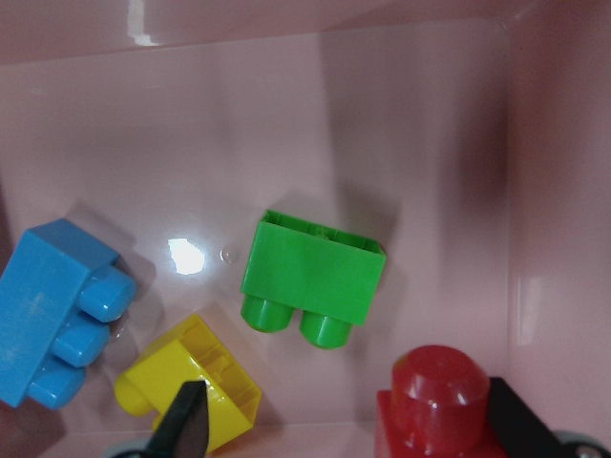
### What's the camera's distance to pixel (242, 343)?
I'd estimate 257 millimeters.

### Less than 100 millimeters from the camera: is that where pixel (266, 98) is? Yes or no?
No.

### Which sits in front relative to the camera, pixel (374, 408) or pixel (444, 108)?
Pixel (444, 108), it seems.

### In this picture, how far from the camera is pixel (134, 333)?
Depth: 258 millimeters.

